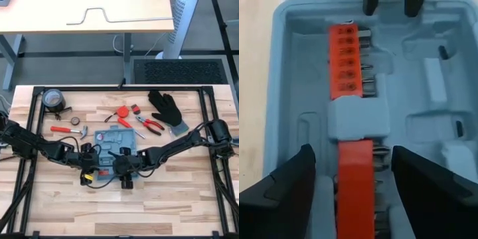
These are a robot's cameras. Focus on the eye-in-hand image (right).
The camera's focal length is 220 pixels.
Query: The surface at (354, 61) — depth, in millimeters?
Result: It's about 115mm away.
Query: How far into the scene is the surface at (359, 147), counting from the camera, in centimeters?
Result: That's 10.0cm.
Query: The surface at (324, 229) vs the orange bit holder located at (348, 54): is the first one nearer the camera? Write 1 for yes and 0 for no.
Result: 1
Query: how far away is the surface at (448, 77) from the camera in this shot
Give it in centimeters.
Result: 13.0cm from the camera.
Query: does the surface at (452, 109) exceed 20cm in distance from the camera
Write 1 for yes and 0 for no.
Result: 0
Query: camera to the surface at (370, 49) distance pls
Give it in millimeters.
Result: 130mm, roughly.
